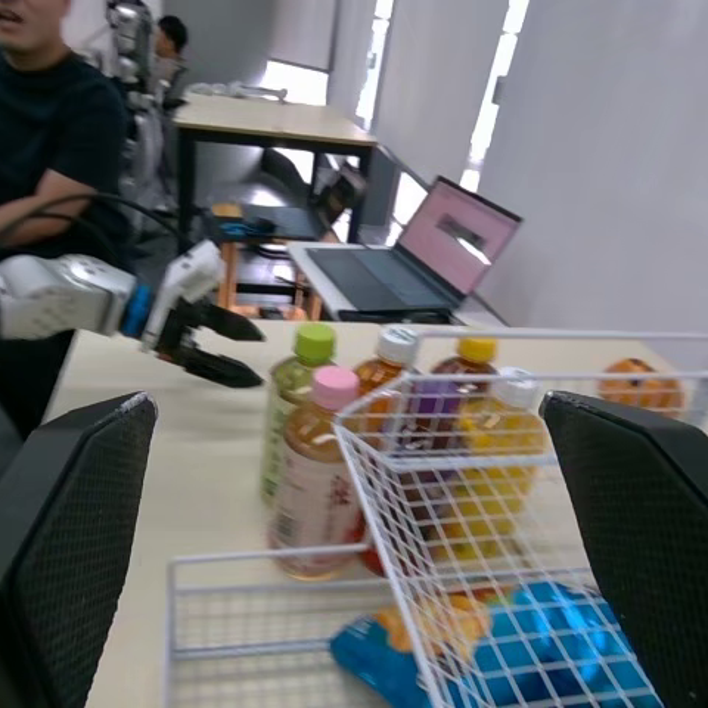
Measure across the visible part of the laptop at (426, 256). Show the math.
Actual span ~ 34.3 cm
Edges: (350, 299), (507, 211)
Apparent span = sqrt((507 - 350)**2 + (299 - 211)**2) = 180 px
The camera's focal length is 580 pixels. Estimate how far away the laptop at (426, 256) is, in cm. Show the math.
Distance from the camera = focal length * actual span / apparent span = 580 * 34.3 / 180 = 110.5 cm
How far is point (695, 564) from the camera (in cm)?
6.6
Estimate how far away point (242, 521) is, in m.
0.45
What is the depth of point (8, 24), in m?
0.89
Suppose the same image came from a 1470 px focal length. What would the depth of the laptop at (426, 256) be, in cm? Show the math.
Distance from the camera = focal length * actual span / apparent span = 1470 * 34.3 / 180 = 280.1 cm
